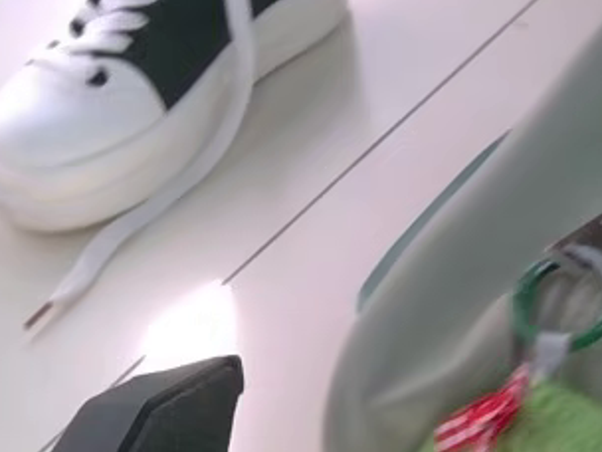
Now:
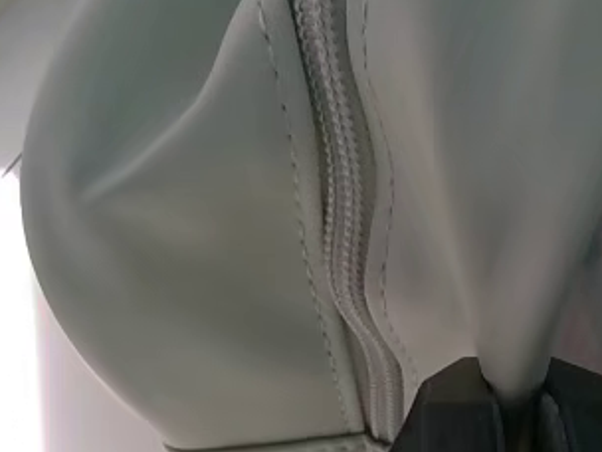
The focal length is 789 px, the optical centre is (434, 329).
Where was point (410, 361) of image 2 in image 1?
out of view
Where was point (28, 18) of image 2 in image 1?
[250, 171]
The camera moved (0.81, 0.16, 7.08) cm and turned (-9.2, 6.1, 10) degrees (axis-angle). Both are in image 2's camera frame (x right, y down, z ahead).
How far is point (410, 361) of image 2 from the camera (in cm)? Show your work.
Same point in image 1: out of view, so can't triangulate
Estimated depth ≈ 11.4 cm
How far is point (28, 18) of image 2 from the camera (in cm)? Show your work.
Same point in image 1: (250, 171)
Lens distortion: too large to triangulate
Estimated depth ≈ 34.1 cm
